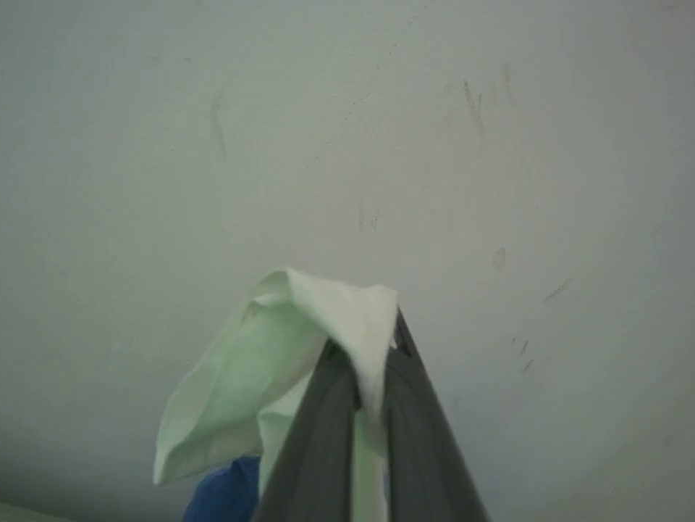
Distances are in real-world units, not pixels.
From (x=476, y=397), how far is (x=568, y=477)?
15.4cm

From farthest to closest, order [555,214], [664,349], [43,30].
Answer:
[664,349] → [555,214] → [43,30]

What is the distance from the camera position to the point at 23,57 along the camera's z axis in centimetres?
18.9

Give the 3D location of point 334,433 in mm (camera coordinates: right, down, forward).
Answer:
(-2, 30, 64)

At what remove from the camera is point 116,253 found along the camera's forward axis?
0.230 meters

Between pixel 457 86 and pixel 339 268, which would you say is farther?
pixel 339 268

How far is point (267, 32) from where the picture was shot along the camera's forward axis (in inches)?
7.41

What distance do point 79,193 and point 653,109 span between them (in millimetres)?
358

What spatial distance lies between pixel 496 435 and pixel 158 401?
0.272 meters

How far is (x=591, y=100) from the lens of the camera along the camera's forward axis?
20.4 centimetres

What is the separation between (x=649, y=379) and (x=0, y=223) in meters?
0.491

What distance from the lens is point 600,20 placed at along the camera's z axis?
0.618 ft

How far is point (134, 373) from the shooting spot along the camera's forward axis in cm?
26.3

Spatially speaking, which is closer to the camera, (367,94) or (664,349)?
(367,94)

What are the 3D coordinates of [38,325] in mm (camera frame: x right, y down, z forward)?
(-201, 42, 246)

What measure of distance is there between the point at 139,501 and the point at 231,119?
31.6 centimetres

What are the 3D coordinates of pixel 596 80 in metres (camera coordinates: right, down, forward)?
(0.153, -0.111, 0.200)

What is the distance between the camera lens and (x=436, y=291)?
24.9cm

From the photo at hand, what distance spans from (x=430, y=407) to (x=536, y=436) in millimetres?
312

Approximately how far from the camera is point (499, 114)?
0.206 metres

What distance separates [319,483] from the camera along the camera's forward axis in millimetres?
57

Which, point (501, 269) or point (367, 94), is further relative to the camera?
point (501, 269)

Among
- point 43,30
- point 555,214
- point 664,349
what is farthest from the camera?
point 664,349
